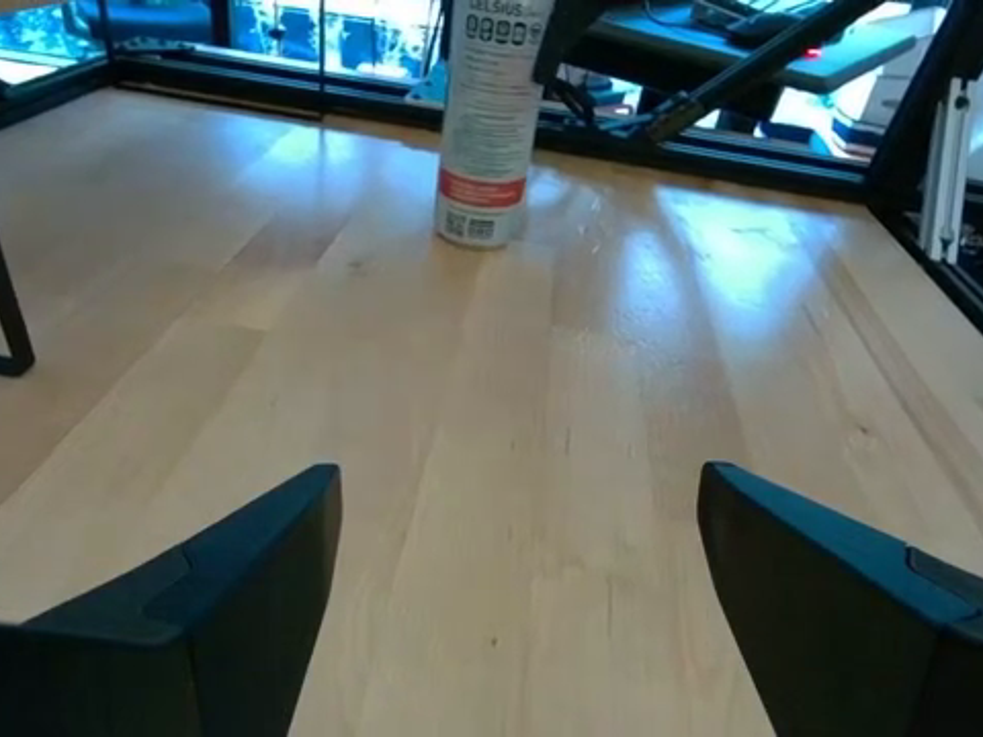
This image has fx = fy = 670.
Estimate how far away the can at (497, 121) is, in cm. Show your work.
Real size ~ 5.4 cm
Edge pixels: (445, 117), (535, 125)
Size in pixels = sqrt((535 - 445)**2 + (125 - 117)**2) = 90 px
Distance = focal length * real size / size in pixels = 670 * 5.4 / 90 = 40.2 cm
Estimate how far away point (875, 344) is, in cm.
40.0
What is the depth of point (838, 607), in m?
0.071
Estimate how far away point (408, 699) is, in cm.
19.6
